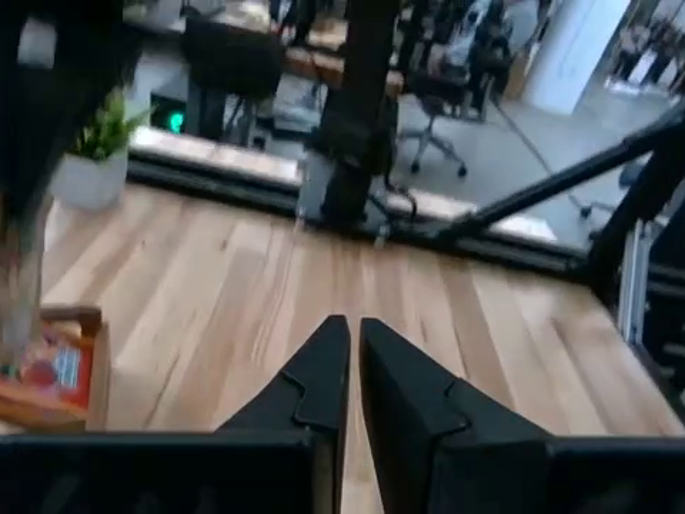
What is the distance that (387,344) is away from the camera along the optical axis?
8.9 centimetres

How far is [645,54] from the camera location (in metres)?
4.582

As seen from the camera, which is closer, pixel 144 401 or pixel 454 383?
pixel 454 383

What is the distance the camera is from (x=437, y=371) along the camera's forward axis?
78 millimetres

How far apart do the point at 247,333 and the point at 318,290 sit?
0.107 m

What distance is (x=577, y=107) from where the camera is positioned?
16.651ft

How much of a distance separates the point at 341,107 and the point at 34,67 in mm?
383

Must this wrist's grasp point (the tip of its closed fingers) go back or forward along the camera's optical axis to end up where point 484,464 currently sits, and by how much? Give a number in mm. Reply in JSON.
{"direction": "back", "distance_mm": 61}

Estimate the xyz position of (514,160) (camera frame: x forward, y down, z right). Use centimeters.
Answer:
(370.2, -75.7, 134.8)

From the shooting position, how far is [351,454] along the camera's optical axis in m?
0.349

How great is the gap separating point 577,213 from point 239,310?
318.7 cm

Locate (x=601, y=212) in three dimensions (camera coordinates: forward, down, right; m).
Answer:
(3.132, -0.297, 1.712)

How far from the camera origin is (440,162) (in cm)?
329.1

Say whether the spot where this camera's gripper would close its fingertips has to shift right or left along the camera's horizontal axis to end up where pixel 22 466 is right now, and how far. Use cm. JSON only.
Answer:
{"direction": "left", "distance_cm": 2.9}

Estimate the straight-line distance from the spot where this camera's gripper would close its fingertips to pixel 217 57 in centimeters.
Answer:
12.5

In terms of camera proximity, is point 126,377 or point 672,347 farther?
point 672,347

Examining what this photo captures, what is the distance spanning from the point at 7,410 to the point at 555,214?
320.9 cm

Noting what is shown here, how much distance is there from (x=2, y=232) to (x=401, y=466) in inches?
7.70

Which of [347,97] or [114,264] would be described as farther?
[347,97]

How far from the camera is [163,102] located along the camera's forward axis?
183.5 cm

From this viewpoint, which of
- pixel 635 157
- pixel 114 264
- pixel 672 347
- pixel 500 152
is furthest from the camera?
pixel 500 152

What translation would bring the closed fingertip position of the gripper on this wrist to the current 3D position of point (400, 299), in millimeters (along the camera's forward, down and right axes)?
(421, 28, 60)

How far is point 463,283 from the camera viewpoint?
1.933 ft

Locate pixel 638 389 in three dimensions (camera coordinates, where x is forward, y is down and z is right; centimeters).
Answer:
(50.0, 14.0, 31.4)

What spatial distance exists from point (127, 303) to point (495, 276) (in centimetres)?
45.1

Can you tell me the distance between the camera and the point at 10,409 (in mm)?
250

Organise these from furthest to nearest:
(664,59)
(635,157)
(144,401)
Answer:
(664,59) → (635,157) → (144,401)
